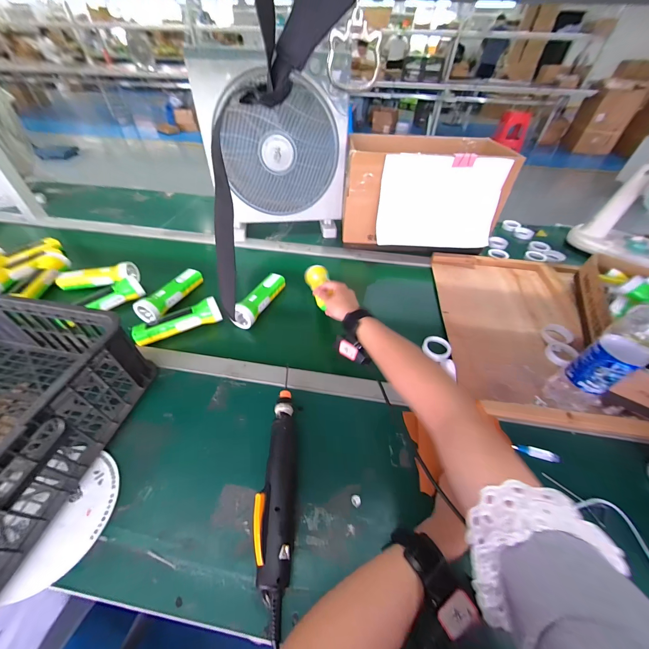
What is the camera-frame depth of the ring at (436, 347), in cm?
57.0
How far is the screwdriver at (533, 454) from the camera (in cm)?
42.5
